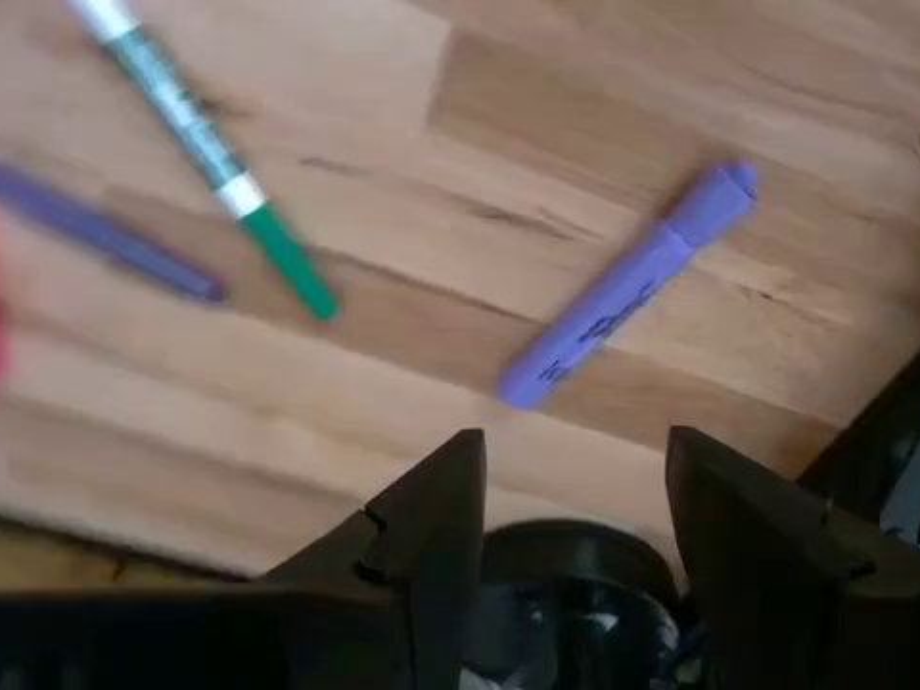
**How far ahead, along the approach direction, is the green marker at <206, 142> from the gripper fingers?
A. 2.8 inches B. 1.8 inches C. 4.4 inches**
C

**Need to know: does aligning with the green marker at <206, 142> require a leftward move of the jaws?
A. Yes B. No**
A

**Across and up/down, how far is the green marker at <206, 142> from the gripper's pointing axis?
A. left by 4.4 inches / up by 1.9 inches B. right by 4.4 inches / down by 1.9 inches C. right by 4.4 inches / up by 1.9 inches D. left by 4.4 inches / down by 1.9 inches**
A

